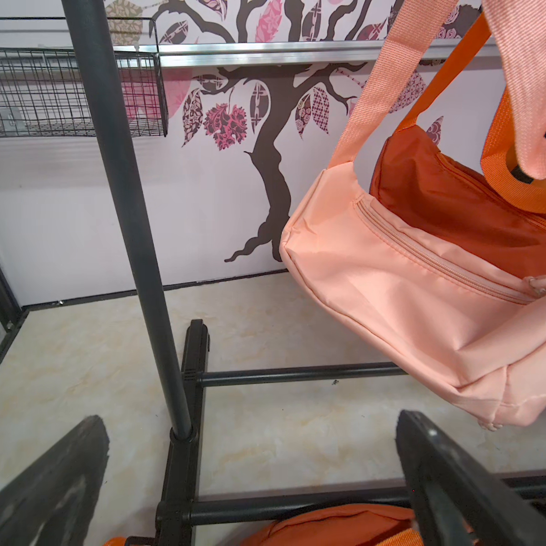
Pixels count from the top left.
Q1. Would panning the wrist camera slightly right bring the orange bag at (531, 243) nearer the image centre?
[A] no
[B] yes
A1. B

Q2. If the wrist camera were rolled a full turn about its viewing axis before the shot, which side of the strap at (400, 58) would the rack post at (118, 150) appear on, left or right?
[A] right
[B] left
A2. B

Q3. Viewing this photo on a small screen that starts at the top and scrolls down, which of the rack post at (118, 150) or the strap at (400, 58) comes into view last?
[A] the strap
[B] the rack post
A3. B

